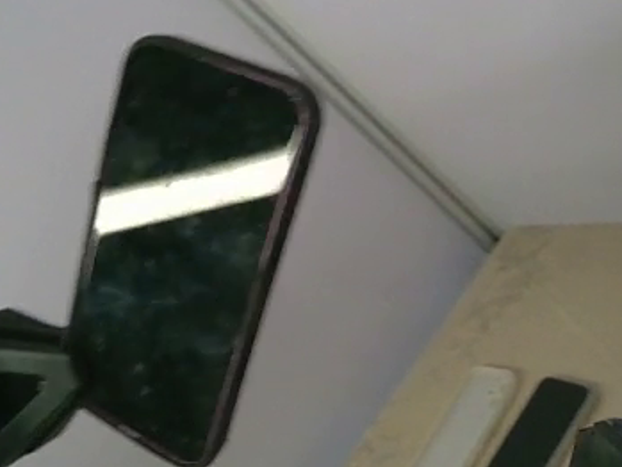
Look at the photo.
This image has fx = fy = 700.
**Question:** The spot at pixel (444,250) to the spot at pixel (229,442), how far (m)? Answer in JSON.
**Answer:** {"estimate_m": 0.389}

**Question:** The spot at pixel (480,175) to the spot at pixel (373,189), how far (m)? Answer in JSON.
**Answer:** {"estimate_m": 0.140}

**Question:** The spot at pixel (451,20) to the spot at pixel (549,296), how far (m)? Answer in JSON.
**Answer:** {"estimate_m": 0.324}

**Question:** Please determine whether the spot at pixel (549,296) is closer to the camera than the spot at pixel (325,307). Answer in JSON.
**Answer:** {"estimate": true}

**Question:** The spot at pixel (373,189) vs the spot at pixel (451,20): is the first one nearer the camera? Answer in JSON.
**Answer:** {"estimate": false}

